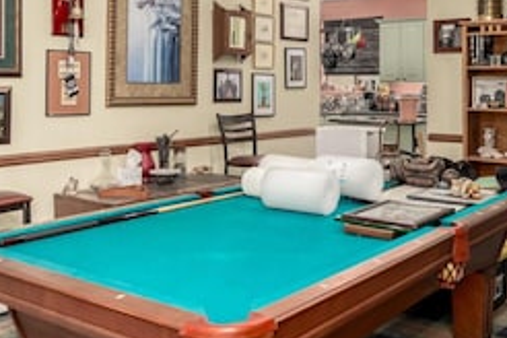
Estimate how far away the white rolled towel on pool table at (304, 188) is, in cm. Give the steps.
Edge pixels: (260, 184), (339, 193)
Actual span: about 33.5 cm
Apparent span = sqrt((339 - 260)^2 + (193 - 184)^2) = 80 px
Focal length: about 640 px
Depth = focal length * actual span / apparent span = 640 * 33.5 / 80 = 268.0 cm
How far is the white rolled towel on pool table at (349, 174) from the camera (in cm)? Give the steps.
Edge pixels: (315, 160), (383, 166)
Actual span: about 31.0 cm
Apparent span = sqrt((383 - 315)^2 + (166 - 160)^2) = 68 px
Depth = focal length * actual span / apparent span = 640 * 31.0 / 68 = 291.8 cm
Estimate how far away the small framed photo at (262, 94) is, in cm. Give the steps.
Edge pixels: (264, 71), (263, 117)
Actual span: about 40.1 cm
Apparent span = sqrt((264 - 263)^2 + (117 - 71)^2) = 46 px
Depth = focal length * actual span / apparent span = 640 * 40.1 / 46 = 557.9 cm
